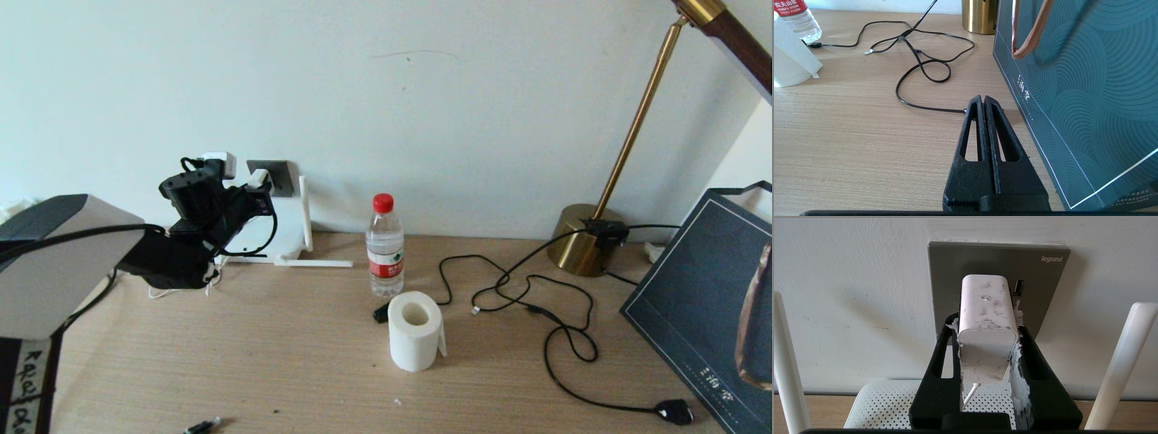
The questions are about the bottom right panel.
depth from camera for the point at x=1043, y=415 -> 0.067 meters
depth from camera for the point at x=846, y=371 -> 0.221 meters
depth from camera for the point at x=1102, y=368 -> 0.207 meters
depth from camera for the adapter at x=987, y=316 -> 0.104 meters
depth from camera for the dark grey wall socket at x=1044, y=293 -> 0.139 meters
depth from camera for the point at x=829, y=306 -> 0.161 meters
